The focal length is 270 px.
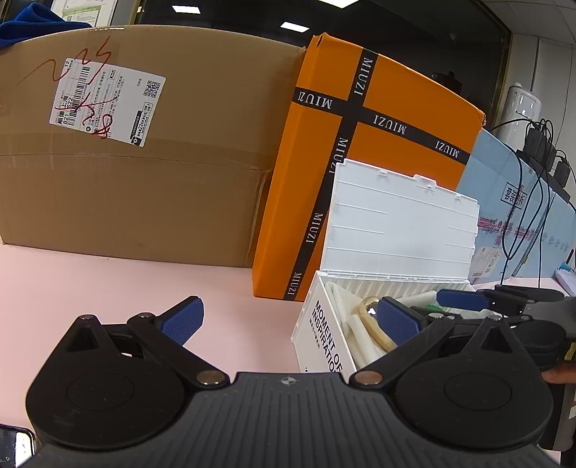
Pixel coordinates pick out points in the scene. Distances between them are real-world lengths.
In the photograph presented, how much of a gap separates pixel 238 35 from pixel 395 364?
284mm

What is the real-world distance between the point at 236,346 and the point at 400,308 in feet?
0.62

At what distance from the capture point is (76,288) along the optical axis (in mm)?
243

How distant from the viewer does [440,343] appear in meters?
0.07

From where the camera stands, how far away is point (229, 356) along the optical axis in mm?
239

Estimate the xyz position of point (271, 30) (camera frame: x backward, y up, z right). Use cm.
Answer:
(-329.9, 317.5, -26.2)

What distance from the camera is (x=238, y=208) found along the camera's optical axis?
308 mm

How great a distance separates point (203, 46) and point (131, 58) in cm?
7.5

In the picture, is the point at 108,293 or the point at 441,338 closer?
the point at 441,338

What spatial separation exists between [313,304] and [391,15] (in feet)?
13.87

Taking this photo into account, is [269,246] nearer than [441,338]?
No

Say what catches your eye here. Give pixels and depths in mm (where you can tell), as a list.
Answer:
- orange MIUZI box (378,151): 237 mm
- brown cardboard carton (137,162): 248 mm
- bottle (371,317)

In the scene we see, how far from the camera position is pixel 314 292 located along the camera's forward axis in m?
0.23

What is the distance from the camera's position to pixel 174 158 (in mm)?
258

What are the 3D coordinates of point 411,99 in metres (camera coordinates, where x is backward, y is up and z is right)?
(-0.211, 0.127, 0.115)

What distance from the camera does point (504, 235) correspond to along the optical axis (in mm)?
433

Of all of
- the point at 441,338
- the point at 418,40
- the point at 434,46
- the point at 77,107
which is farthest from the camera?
the point at 418,40

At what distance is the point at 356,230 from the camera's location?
0.781ft
